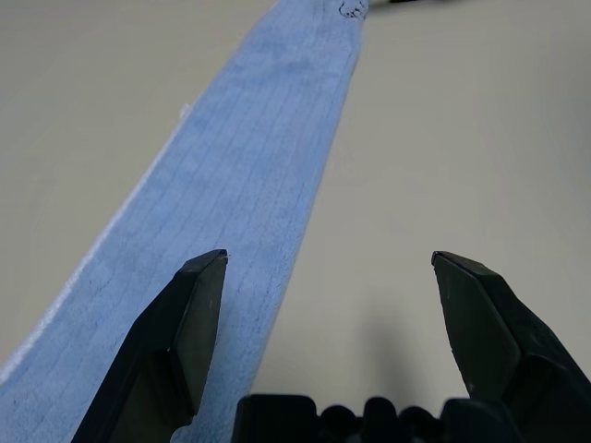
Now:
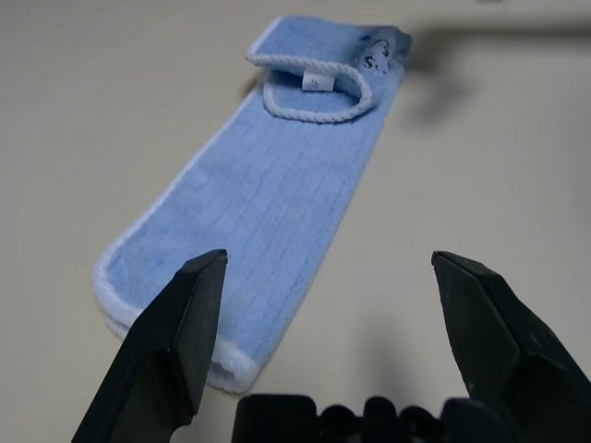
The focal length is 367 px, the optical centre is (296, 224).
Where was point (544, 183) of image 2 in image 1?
[513, 151]
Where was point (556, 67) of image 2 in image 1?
[519, 28]
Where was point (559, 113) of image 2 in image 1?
[524, 77]
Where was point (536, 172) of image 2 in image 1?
[505, 140]
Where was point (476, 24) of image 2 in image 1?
out of view
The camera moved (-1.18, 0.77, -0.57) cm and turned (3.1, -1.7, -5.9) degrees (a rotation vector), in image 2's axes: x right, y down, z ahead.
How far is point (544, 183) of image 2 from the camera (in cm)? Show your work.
In image 1: (513, 151)
Lens distortion: small
Corrected for the turn = (513, 151) rotated by (-3.1, 1.7, 5.9) degrees = (532, 194)
Disparity in x = 532 − 544 = -12 px
Pixels from centre = 532 − 296 = 236 px
Depth = (focal length × move right − pixels from centre × move ahead) ÷ disparity = (367 × (-1.18) − 236 × (-0.57)) ÷ (-12) = (-433.06 − (-134.52)) ÷ (-12) = -298.54 ÷ (-12) = 24.9 cm
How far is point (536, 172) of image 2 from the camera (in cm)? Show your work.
In image 1: (505, 140)
Lens distortion: small
Corrected for the turn = (505, 140) rotated by (-3.1, 1.7, 5.9) degrees = (524, 182)
Disparity in x = 524 − 536 = -12 px
Pixels from centre = 524 − 296 = 228 px
Depth = (focal length × move right − pixels from centre × move ahead) ÷ disparity = (367 × (-1.18) − 228 × (-0.57)) ÷ (-12) = (-433.06 − (-129.96)) ÷ (-12) = -303.1 ÷ (-12) = 25.3 cm
